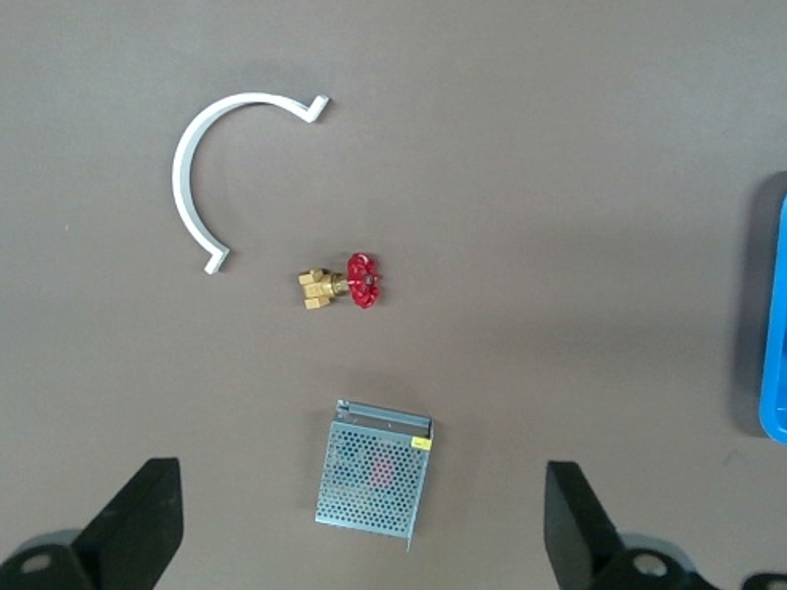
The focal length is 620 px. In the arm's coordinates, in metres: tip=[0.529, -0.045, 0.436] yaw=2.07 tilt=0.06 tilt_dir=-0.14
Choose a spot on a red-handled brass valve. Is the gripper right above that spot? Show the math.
Red-handled brass valve: pixel (324, 286)
Spot straight below the gripper: (406, 265)
Gap right in the image ≈ -0.078 m
Gap up in the image ≈ -0.016 m
Image right, in the arm's axes = (cos(yaw), sin(yaw)) = (cos(2.07), sin(2.07)) = (-0.479, 0.878)
Image up, in the arm's axes = (-sin(yaw), cos(yaw)) = (-0.878, -0.479)
Move = gap right · image right + gap up · image up = -0.078 · (-0.479, 0.878) + (-0.016) · (-0.878, -0.479) = (0.051, -0.061) m
Goal = tip + move = (0.529, -0.045) + (0.051, -0.061) = (0.580, -0.106) m
Distance to move = √(0.051² + (-0.061)²) = 0.080 m
Lined up (within 0.02 m)? 0.080 ≥ 0.02, so no
